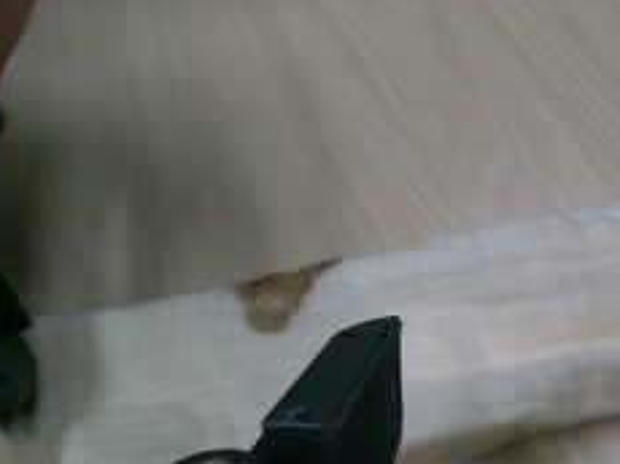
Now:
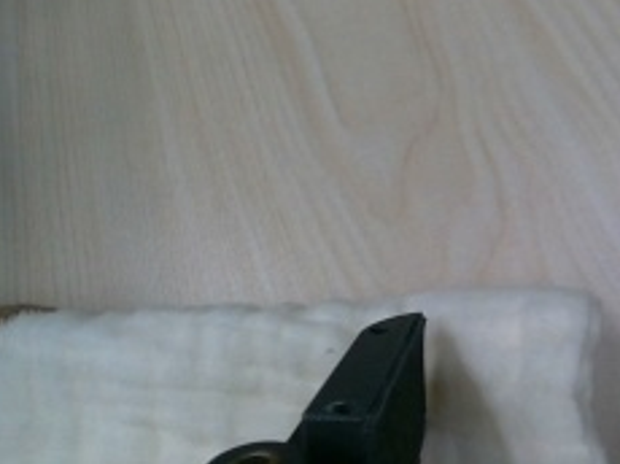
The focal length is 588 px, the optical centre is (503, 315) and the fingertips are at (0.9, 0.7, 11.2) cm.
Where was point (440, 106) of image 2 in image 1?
[471, 101]
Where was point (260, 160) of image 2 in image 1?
[352, 132]
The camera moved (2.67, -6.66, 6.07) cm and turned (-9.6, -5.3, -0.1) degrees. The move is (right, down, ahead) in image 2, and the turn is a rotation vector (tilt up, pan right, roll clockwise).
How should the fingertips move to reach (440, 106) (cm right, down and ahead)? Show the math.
Match in image 1: (471, 101)
Lens distortion: small
With the camera's turn undone = (471, 101) rotated by (9.6, 5.3, 0.1) degrees = (526, -19)
Parallax in y = -19 - 106 = -125 px
Pixels from centre = -19 - 315 = -334 px
Depth = (focal length · move down - pixels from centre · move ahead) / parallax = (588 · (-6.66) - (-334) · 6.07) / (-125) = (-3916.08 - (-2027.38)) / (-125) = -1888.7 / (-125) = 15.1 cm
Right of the camera = (x - centre x) · depth / focal length = (440 - 503) · 15.1 / 588 = -1.6 cm
Down from the camera = (y - centre y) · depth / focal length = (106 - 315) · 15.1 / 588 = -5.4 cm
From the fingertips = (right, down, depth) - fingertips = (-1.6, -5.4, 15.1) - (0.9, 0.7, 11.2) = (-2.5, -6.1, 3.9) cm
Would the fingertips close on that exact spot? no
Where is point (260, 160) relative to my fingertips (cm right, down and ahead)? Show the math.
Match in image 1: (352, 132)
Lens distortion: small
With the camera's turn undone = (352, 132) rotated by (9.6, 5.3, 0.1) degrees = (401, 22)
Parallax in x = 401 - 260 = 141 px
Pixels from centre = 401 - 503 = -102 px
Depth = (focal length · move right - pixels from centre · move ahead) / parallax = (588 · 2.67 - (-102) · 6.07) / 141 = (1569.96 - (-619.14)) / 141 = 2189.1 / 141 = 15.5 cm
Right of the camera = (x - centre x) · depth / focal length = (260 - 503) · 15.5 / 588 = -6.4 cm
Down from the camera = (y - centre y) · depth / focal length = (160 - 315) · 15.5 / 588 = -4.1 cm
From the fingertips = (right, down, depth) - fingertips = (-6.4, -4.1, 15.5) - (0.9, 0.7, 11.2) = (-7.3, -4.8, 4.3) cm
Would the fingertips close on that exact spot? no
